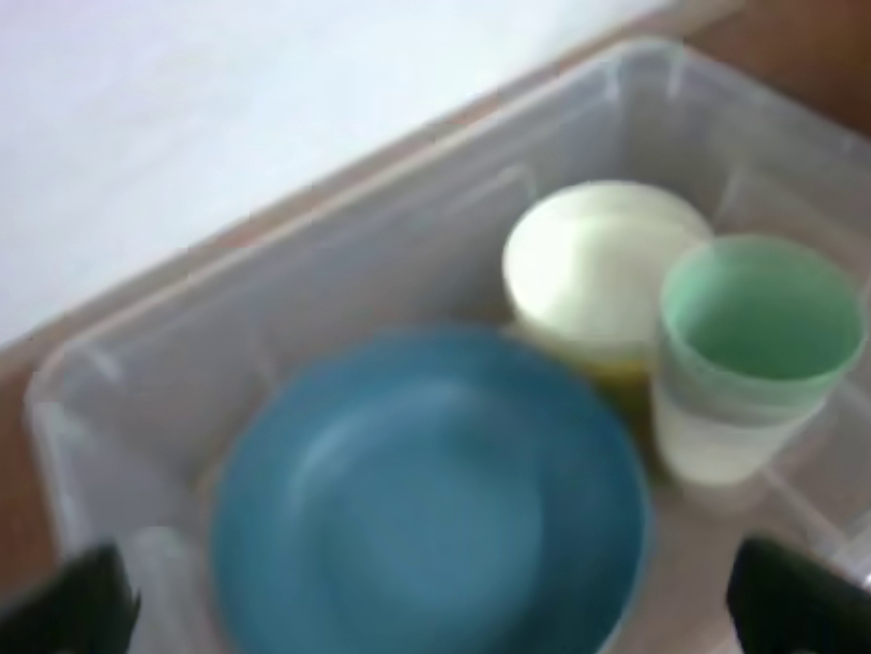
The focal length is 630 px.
Question: Are my finger tips less than 14 centimetres off from the container at pixel 339,219? (yes/no)
Answer: No

